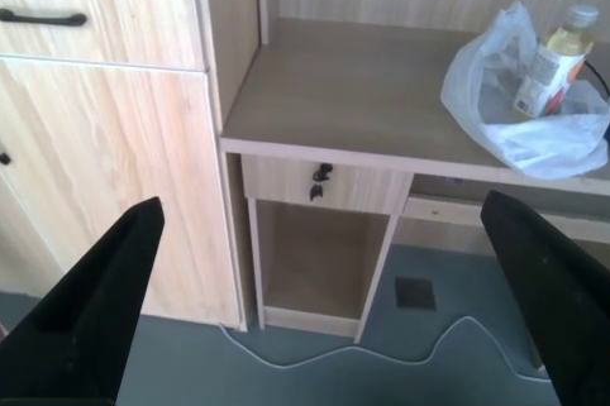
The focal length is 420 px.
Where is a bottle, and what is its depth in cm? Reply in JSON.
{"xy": [565, 47], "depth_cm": 62.3}
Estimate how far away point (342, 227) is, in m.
1.250
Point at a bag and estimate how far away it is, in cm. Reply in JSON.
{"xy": [551, 147], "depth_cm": 57.5}
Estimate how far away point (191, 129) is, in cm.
66.2
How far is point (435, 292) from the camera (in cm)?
123.7
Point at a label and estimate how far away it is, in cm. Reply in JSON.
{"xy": [553, 68], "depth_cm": 64.5}
